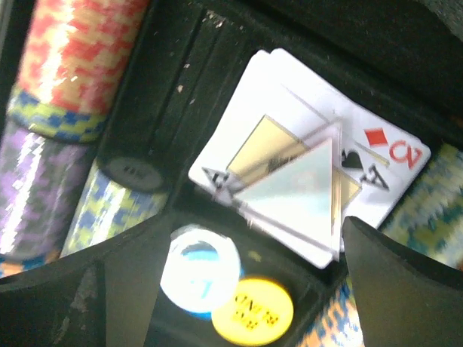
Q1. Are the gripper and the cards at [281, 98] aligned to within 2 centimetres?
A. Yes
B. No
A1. B.

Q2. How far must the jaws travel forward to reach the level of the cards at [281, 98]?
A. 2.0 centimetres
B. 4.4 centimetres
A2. B.

